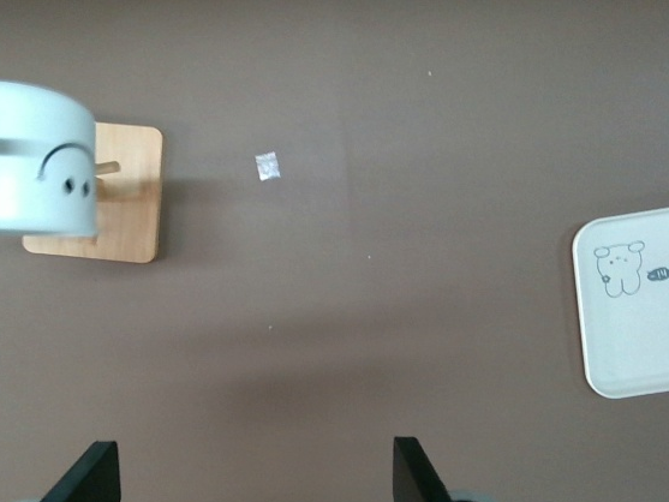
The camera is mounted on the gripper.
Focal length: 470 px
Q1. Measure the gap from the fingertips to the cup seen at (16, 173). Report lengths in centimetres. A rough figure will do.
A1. 21cm, roughly.

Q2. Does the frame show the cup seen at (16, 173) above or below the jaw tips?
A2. The cup seen at (16, 173) appears above the jaw tips in the frame.

